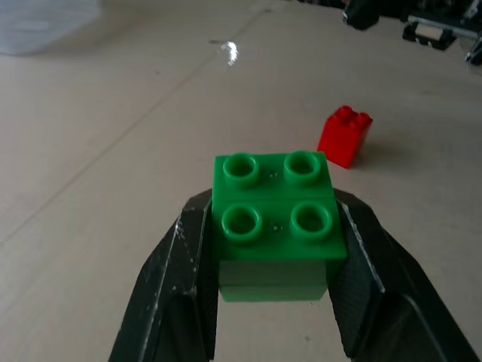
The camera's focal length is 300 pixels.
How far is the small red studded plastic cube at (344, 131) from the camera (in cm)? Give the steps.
Physical size: about 4.4 cm
Edge pixels: (332, 161), (353, 111)
Size in pixels = sqrt((353 - 332)^2 + (161 - 111)^2) = 54 px
Depth = focal length * physical size / size in pixels = 300 * 4.4 / 54 = 24.4 cm
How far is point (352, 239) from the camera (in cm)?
6.8
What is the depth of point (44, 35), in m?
0.396
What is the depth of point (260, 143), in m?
0.272
